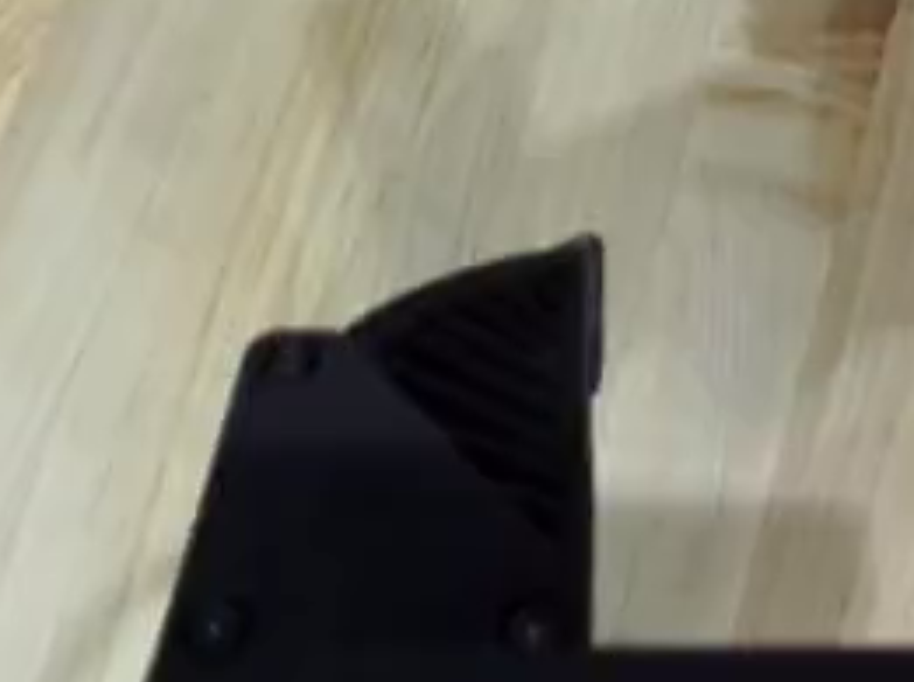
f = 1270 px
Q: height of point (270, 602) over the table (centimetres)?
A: 23.0 centimeters
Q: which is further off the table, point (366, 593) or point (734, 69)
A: Point (366, 593)
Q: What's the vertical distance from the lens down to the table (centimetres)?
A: 33.4 centimeters
